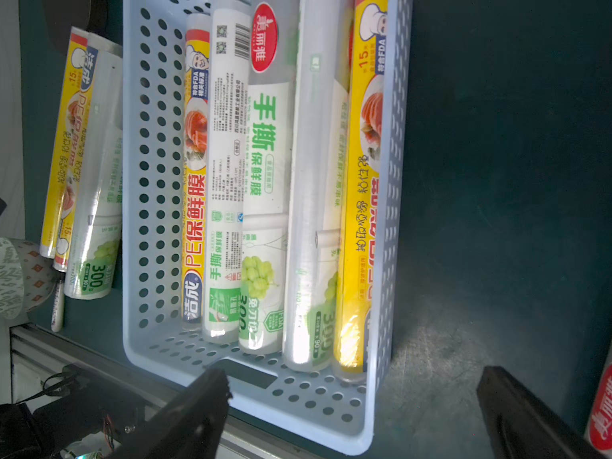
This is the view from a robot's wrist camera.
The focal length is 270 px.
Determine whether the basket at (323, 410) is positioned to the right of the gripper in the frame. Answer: No.
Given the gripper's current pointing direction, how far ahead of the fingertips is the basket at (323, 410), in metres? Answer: 0.058 m.
